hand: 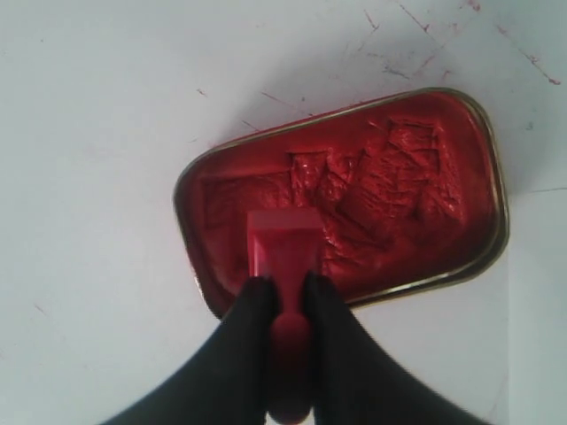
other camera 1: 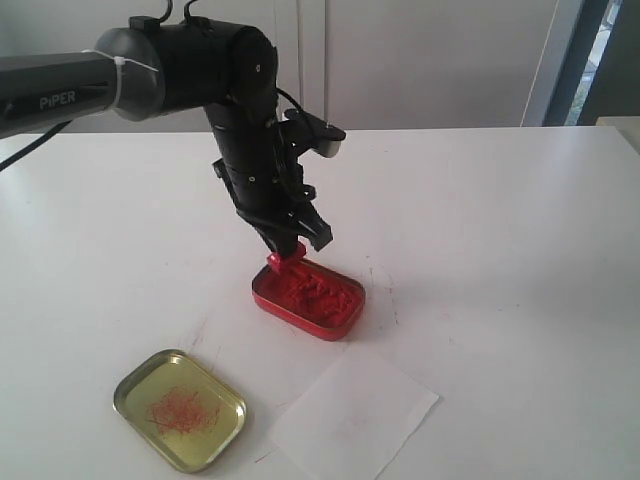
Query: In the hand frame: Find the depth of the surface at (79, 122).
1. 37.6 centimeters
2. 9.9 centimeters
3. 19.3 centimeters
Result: 3.
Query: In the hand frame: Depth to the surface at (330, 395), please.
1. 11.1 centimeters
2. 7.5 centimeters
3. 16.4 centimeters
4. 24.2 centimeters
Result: 2.
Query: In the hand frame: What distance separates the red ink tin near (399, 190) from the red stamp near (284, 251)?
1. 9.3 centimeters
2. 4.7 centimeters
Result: 1.
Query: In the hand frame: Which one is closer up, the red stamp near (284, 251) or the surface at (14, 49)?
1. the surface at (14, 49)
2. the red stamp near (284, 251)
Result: 2.
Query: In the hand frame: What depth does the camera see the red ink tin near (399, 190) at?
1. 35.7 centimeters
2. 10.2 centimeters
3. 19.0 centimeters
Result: 3.
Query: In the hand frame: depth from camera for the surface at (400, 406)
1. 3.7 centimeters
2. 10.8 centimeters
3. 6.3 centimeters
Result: 3.
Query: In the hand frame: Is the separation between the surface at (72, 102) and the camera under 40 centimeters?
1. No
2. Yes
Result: 2.
